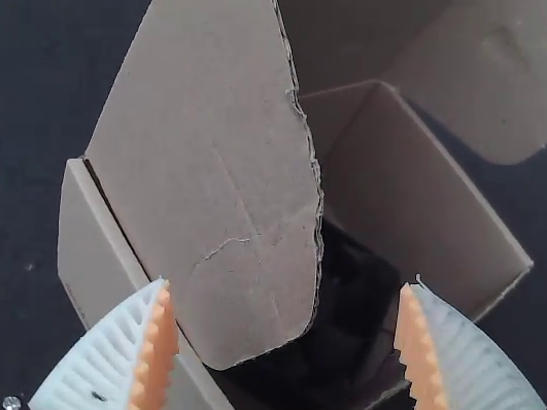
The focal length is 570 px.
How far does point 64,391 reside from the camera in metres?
0.120

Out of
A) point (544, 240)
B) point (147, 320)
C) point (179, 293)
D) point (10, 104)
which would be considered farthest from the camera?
point (544, 240)

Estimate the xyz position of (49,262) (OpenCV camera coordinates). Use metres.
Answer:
(-0.109, 0.028, 0.255)

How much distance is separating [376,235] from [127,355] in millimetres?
212

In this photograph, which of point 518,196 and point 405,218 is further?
point 518,196

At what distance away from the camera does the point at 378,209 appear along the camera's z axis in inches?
12.50

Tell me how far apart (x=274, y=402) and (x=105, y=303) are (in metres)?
0.102

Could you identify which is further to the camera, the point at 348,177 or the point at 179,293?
the point at 348,177

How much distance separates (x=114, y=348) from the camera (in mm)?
136

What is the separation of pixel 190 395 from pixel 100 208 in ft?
0.240

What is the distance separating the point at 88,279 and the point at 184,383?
0.257 feet

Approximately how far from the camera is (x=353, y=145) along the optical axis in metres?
0.318

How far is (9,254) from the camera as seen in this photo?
24.8cm

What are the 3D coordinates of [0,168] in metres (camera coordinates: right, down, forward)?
(-0.147, -0.019, 0.272)

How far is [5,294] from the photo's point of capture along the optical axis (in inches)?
9.28

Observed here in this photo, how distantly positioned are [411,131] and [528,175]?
233 millimetres

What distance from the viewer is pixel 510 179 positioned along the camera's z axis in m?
0.445

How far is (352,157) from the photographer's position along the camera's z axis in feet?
1.054

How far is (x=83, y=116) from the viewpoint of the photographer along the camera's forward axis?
0.314 meters

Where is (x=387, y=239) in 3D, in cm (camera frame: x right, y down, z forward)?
(6.4, 2.0, 31.7)

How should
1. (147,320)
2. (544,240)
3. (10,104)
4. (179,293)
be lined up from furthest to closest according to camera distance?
1. (544,240)
2. (10,104)
3. (179,293)
4. (147,320)

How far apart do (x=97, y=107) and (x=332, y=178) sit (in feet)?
0.484

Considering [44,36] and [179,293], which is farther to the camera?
[44,36]
